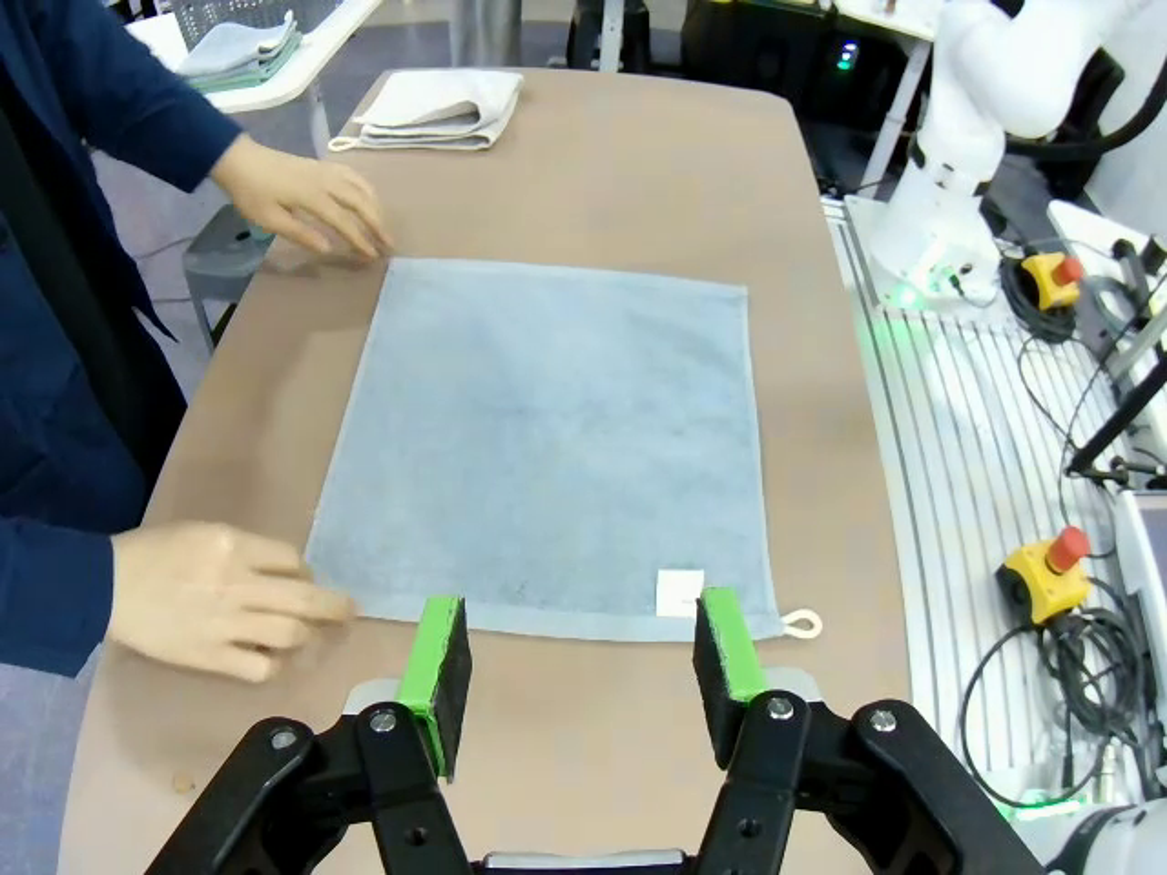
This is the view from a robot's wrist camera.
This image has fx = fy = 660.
**Question:** Is the cream-white towel at x=429, y=108 or the pale grey-blue towel at x=549, y=440 the nearer one?
**Answer:** pale grey-blue towel

**Question:** Does a 30 inches opening suffice to grasp the pale grey-blue towel at x=549, y=440 across its width? (Y/N)
**Answer:** Y

